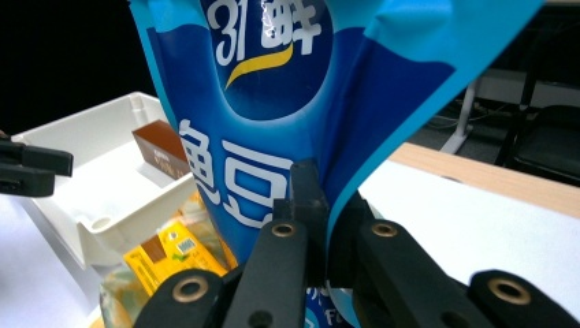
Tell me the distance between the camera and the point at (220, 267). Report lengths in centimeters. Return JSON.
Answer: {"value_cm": 16.9}
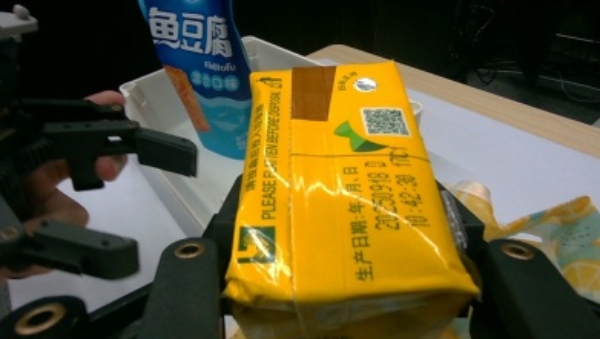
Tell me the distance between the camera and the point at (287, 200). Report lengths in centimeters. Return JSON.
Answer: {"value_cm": 7.5}
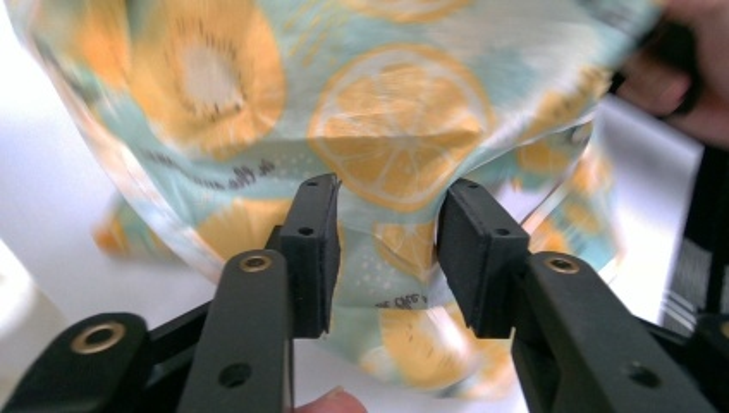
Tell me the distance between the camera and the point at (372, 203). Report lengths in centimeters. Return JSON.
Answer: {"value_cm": 11.3}
